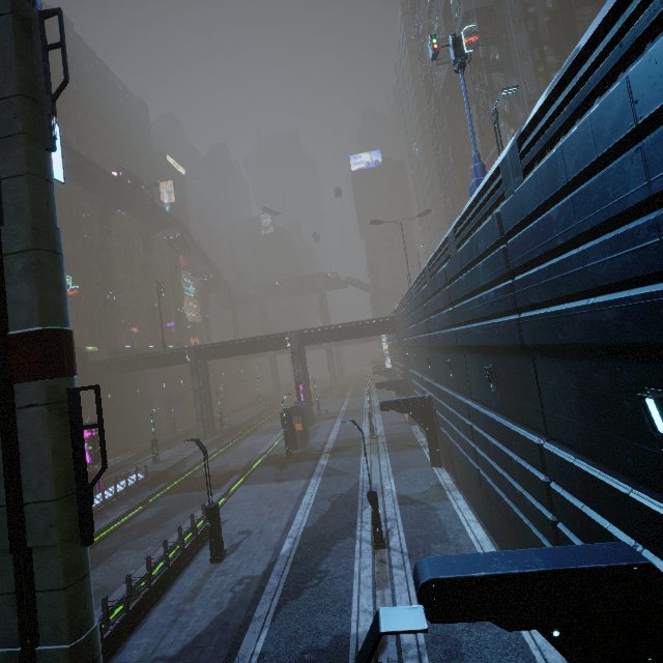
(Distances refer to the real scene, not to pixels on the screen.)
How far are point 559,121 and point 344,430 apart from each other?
3429 cm

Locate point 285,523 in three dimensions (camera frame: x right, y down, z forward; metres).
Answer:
(-2.50, 10.43, 18.00)

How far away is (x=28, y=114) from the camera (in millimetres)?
7574

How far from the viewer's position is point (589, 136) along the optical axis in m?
5.09

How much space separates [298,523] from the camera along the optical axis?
17781 millimetres

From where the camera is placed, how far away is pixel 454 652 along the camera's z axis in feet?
30.7

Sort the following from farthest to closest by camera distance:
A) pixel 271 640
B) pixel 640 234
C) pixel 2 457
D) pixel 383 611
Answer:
1. pixel 271 640
2. pixel 2 457
3. pixel 640 234
4. pixel 383 611

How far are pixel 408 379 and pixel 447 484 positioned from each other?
15.5 metres

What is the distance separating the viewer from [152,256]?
7738cm

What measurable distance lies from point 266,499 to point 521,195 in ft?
70.6

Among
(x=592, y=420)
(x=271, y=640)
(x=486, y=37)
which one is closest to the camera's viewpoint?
(x=592, y=420)

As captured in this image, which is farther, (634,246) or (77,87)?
(77,87)

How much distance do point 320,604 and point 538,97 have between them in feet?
140

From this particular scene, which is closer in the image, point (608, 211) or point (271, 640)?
point (608, 211)

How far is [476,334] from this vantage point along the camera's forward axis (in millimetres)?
11719

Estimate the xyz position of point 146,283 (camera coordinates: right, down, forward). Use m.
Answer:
(-35.46, -9.24, 63.56)

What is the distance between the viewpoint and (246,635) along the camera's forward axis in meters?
10.9

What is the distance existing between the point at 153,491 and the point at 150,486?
2332mm

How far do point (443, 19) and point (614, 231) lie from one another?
172 feet

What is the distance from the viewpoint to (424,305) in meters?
20.6

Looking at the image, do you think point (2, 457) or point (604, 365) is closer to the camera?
point (604, 365)

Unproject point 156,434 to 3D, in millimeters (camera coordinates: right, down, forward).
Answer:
(-27266, 16101, 51781)

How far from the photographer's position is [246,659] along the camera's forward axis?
10062 mm
